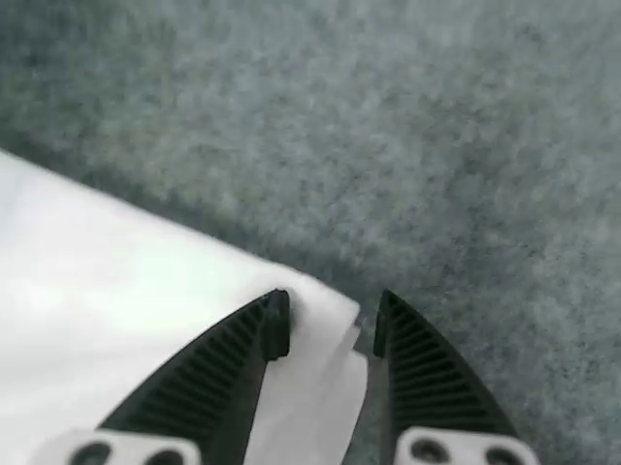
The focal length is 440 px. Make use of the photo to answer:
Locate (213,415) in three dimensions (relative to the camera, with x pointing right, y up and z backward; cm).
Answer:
(-2.0, -3.5, -8.5)

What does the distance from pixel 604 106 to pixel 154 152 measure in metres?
0.18

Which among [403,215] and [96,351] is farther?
[403,215]

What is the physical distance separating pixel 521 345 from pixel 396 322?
0.241 feet

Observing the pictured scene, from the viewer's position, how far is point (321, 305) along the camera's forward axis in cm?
14.8

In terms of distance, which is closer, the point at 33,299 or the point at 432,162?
the point at 33,299

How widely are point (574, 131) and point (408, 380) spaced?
0.463ft

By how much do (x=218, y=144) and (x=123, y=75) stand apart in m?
0.04

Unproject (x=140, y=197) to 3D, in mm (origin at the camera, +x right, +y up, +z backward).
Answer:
(-59, 12, -145)

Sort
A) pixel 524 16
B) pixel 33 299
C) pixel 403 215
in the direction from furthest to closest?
pixel 524 16 > pixel 403 215 > pixel 33 299

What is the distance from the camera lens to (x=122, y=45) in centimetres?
15.0

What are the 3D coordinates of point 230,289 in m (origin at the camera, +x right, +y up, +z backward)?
(-0.029, -0.018, -0.143)

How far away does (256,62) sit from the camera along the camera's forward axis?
0.16 metres

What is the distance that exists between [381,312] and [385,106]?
0.269 feet

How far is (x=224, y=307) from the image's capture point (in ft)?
0.47

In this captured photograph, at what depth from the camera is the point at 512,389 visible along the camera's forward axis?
0.526ft

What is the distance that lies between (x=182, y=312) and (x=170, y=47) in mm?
91

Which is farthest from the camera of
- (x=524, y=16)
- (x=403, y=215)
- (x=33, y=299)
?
(x=524, y=16)

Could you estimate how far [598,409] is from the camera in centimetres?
16.5

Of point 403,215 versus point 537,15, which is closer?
point 403,215

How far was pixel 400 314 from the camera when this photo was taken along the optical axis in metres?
0.12

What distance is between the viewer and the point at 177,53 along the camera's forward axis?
6.03 inches

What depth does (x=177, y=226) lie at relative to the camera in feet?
0.47
